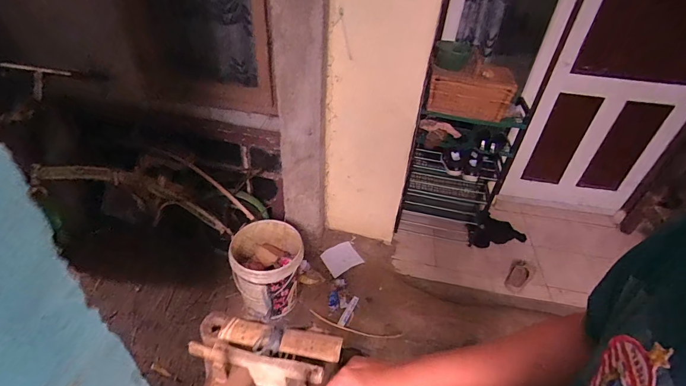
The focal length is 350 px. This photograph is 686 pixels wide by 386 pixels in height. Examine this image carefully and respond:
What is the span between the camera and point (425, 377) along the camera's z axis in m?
0.459

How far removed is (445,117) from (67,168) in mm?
1848

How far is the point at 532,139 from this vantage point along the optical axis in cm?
217.9

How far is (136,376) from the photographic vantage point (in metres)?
0.726

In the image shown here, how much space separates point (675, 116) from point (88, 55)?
3126 mm

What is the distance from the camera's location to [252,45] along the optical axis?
1.545 meters

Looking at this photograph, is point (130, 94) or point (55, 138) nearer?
point (55, 138)

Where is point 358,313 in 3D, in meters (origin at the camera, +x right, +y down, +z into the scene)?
(0.076, 0.585, 1.688)

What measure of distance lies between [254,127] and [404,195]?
952 millimetres

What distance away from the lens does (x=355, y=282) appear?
1800 millimetres

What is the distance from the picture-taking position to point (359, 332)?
163.7cm

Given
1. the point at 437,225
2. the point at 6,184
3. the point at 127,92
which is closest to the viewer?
the point at 6,184

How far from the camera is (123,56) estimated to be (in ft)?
5.475

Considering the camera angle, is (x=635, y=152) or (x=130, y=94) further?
(x=635, y=152)

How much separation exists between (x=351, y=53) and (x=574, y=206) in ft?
6.529

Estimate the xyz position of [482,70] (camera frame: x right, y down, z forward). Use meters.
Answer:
(0.678, -0.594, 1.696)

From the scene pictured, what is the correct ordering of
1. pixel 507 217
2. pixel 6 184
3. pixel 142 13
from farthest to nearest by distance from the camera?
1. pixel 507 217
2. pixel 142 13
3. pixel 6 184

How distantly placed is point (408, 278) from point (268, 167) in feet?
3.075

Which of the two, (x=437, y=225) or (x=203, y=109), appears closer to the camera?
(x=203, y=109)

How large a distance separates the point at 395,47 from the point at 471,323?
1.319m

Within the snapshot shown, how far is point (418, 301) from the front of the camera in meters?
1.747

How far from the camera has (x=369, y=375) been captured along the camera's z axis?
18.75 inches

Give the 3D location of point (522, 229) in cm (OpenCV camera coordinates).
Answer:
(120.0, 24.4, 232.8)
